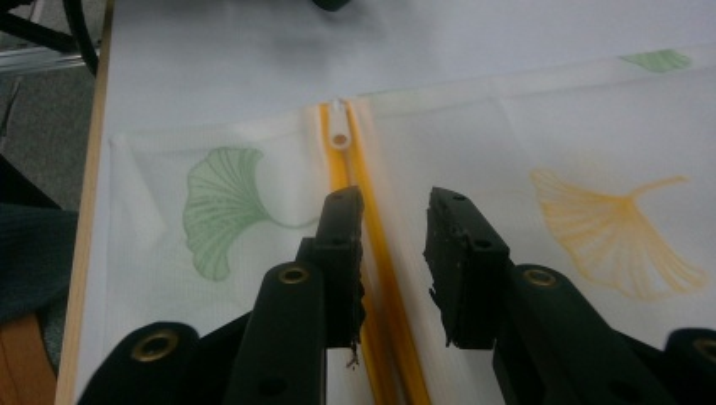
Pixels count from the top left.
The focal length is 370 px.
1. Could you tell me how far apart the surface at 644,304 and the surface at 213,206 really are in millimetres?
151 mm
2. Could you tell me how far apart the surface at 627,294 and the surface at 458,95 really are in millimetres?
102 mm
3. Could you tell me how far apart the surface at 436,373 and the surface at 507,127 really are in millimetres?
108 mm
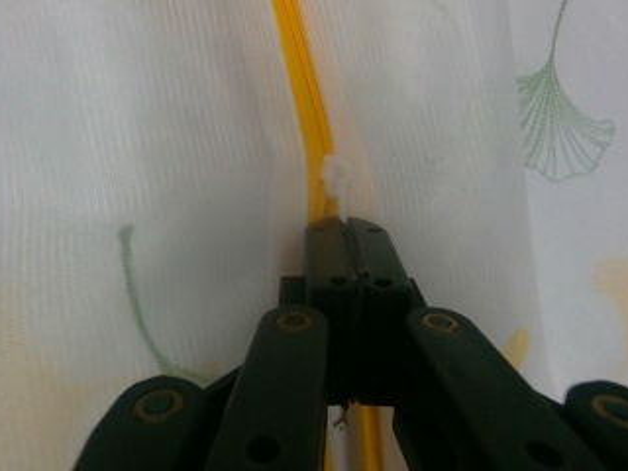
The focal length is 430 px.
4. Could you tell me how far apart the surface at 352,152 and the surface at 201,232 really are in millimetres?
45 mm
5. Could you tell me how far apart the surface at 556,424 and the surface at 104,238 really are in millimetres?
101 mm
6. Could you tell me how far apart the surface at 536,187 and the surface at 611,179 really are in millimetres?
29 mm
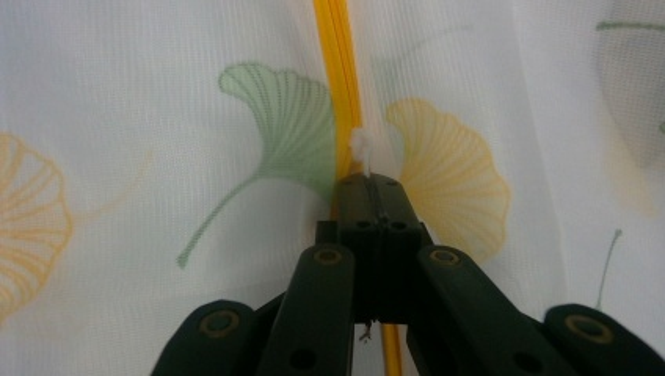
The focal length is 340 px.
7. Could you tell me how far apart the surface at 278,155 and the surface at 609,173 really are in millimetres?
128 mm
8. Could you tell me how far apart the surface at 499,124 and the surface at 493,285 really are in millimetres?
82 mm
9. Could you tell me how far apart the surface at 21,124 and the surface at 116,165 really are in millimetres?
27 mm
